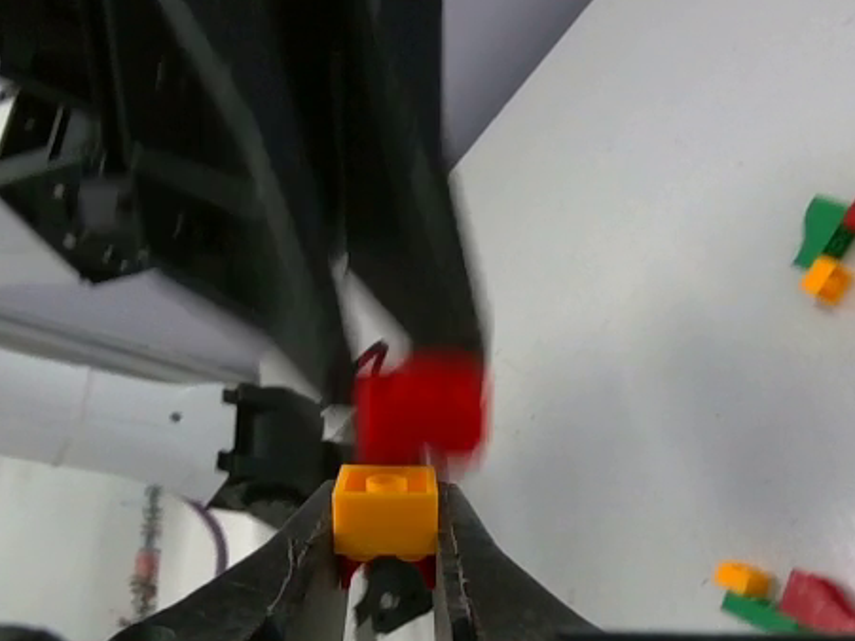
Image-space vertical direction needed to move the blurred red brick at [419, 410] onto the orange-yellow brick at [385, 507]: up or down?
down
Is the width of the orange-yellow brick at [385, 507] under 1.5 inches?
yes
